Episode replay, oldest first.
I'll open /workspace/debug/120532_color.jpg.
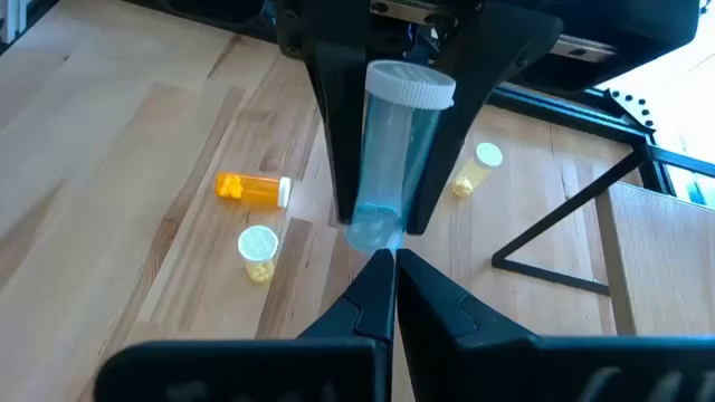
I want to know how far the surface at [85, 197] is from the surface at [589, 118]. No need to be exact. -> 561 mm
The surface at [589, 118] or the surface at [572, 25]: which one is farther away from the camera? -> the surface at [589, 118]
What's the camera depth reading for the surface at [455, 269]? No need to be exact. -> 340 mm
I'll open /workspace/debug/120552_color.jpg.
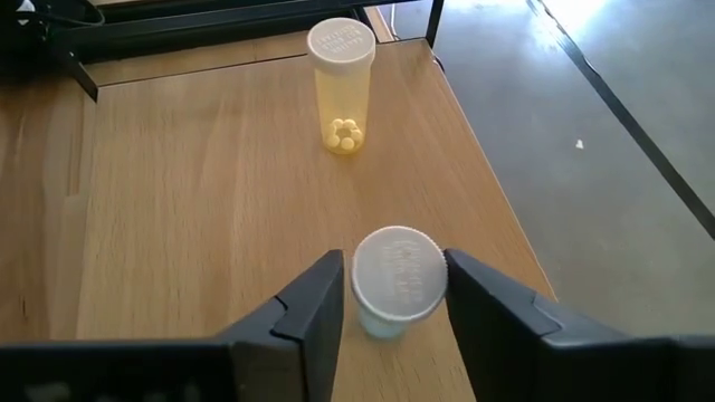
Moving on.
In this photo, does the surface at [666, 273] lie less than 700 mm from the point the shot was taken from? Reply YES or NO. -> NO
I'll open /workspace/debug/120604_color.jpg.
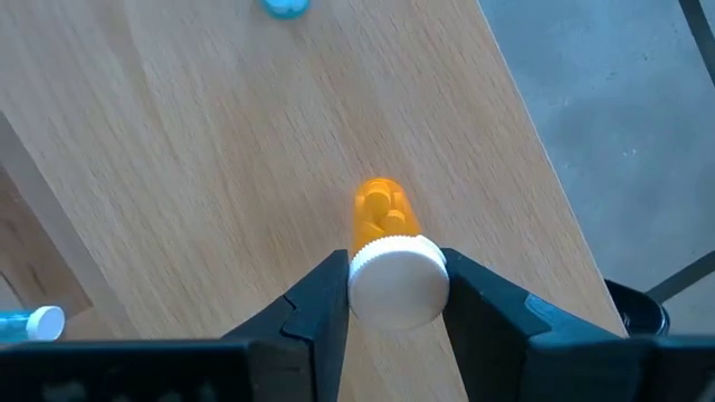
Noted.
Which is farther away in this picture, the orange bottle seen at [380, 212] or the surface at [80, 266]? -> the surface at [80, 266]
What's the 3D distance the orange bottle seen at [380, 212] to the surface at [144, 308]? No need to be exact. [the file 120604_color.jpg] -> 107 mm
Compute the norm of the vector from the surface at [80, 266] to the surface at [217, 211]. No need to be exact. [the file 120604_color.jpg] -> 210 mm
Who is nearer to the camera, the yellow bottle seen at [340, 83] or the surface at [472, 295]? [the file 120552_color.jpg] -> the surface at [472, 295]
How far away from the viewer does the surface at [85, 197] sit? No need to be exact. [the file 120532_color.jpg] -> 302 mm
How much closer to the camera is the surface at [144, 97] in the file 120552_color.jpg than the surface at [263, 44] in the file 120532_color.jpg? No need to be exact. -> 232 mm
